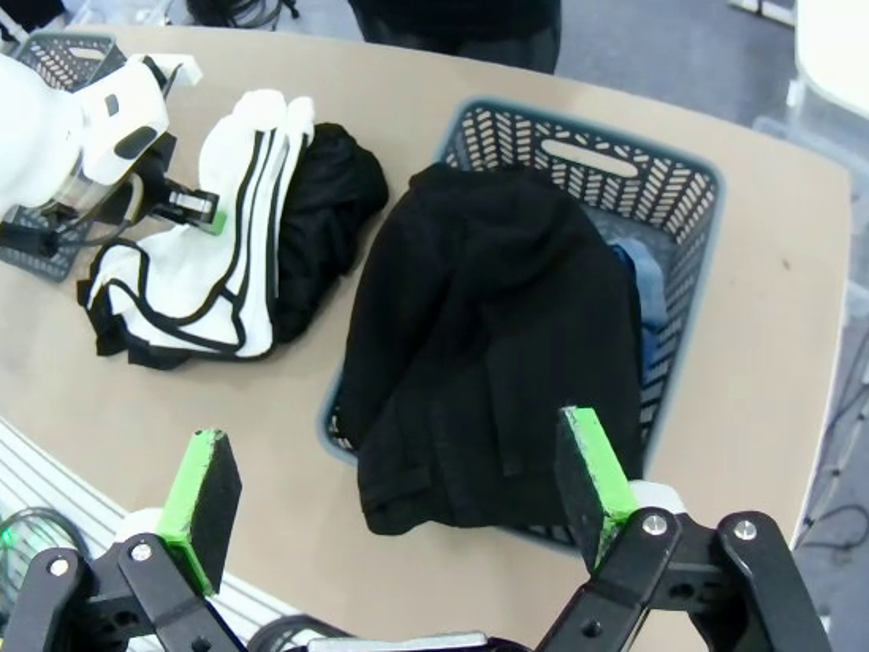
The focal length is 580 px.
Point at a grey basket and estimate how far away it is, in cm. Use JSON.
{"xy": [68, 59], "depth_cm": 67.1}
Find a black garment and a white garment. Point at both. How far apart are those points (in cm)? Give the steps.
Black garment: pixel (497, 310), depth ≈ 34.7 cm
White garment: pixel (189, 288), depth ≈ 51.4 cm
Gap across the image ≈ 26.6 cm
Depth gap = 51.4 − 34.7 = 16.7 cm
Straight-line distance = √(gap across the image² + depth gap²) = √(26.6² + 16.7²) = 31.4 cm
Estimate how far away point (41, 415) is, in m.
0.578
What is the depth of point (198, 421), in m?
0.542
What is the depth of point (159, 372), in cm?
56.6
